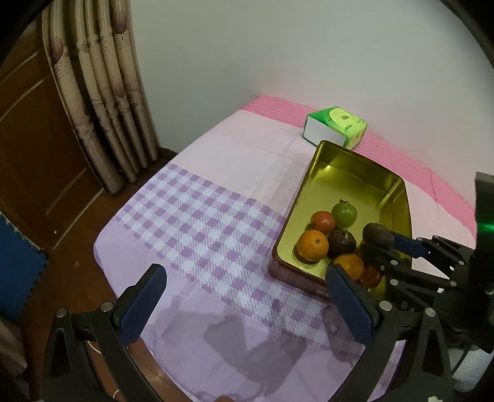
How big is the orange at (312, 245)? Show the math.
True size ~ 3.6 cm
Edge pixels: (306, 259), (320, 231)
Size in the image = sqrt((320 - 306)**2 + (259 - 231)**2) = 31 px
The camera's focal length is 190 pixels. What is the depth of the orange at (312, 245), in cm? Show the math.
Depth = focal length * true size / size in the image = 190 * 3.6 / 31 = 22.1 cm
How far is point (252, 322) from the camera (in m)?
0.180
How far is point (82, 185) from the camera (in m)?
0.813
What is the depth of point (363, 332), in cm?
5.8
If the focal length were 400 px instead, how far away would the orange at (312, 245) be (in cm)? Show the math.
Depth = focal length * true size / size in the image = 400 * 3.6 / 31 = 46.5 cm
